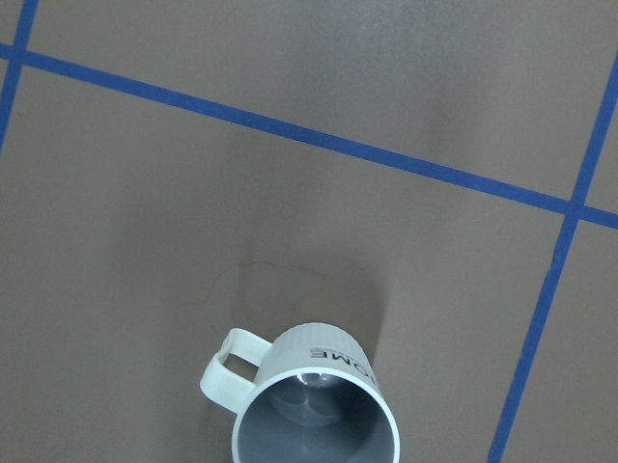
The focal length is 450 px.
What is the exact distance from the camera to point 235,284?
1.029ft

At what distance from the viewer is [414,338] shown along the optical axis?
0.31m

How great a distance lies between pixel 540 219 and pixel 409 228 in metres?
0.09

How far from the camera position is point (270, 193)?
1.015ft

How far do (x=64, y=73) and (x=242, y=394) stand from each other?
247mm

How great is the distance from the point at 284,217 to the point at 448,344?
0.479ft

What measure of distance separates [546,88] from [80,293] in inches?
13.86

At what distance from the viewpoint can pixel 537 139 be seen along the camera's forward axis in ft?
1.00

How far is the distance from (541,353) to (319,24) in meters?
0.28

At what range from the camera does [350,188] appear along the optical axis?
30.8 cm

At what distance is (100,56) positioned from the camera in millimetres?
305

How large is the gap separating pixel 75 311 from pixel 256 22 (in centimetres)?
23.7

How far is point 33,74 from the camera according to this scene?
12.06 inches

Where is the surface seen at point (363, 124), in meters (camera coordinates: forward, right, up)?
(0.305, 0.036, 0.072)

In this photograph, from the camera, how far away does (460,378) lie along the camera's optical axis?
31.6 cm

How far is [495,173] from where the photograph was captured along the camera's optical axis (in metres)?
0.31

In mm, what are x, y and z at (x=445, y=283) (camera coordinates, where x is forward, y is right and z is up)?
(312, 94, -37)

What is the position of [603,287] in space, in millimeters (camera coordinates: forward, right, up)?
(310, 205, -40)
